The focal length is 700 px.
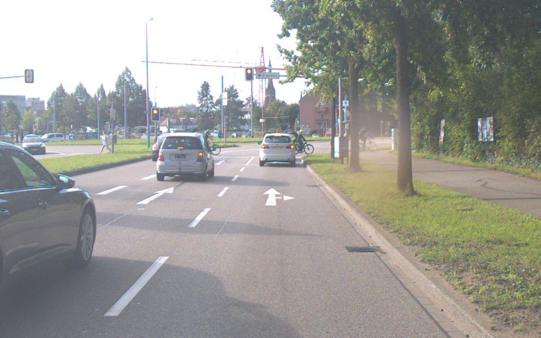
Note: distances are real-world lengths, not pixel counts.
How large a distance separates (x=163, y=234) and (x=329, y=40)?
14.5 meters

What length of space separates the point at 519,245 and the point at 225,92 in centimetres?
5855

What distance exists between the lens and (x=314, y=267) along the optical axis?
27.9 ft

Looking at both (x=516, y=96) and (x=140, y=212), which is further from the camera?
(x=516, y=96)

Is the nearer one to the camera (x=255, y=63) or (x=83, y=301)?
(x=83, y=301)

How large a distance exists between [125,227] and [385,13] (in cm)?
796

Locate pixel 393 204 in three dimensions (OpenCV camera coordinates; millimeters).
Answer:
(2483, 686, 14016)

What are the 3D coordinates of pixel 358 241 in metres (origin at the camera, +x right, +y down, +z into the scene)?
(1.34, 1.05, 10.66)

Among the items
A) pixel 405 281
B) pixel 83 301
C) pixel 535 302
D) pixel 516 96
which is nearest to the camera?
pixel 535 302

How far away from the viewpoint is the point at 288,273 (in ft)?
26.5

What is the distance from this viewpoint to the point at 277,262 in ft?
29.2

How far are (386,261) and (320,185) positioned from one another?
1398 cm

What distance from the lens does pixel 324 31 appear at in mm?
24117

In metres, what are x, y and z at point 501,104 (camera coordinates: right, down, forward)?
(8.40, -2.23, 25.10)

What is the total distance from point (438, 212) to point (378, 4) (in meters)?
4.79

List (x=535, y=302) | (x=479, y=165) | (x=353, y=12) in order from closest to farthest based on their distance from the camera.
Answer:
(x=535, y=302), (x=353, y=12), (x=479, y=165)

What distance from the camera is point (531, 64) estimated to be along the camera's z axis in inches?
950

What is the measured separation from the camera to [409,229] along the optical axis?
10334 mm

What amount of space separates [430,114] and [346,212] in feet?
74.2

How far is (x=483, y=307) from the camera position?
229 inches

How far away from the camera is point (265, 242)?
1055cm

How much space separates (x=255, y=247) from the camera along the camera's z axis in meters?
9.98

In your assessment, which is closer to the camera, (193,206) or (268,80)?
(193,206)
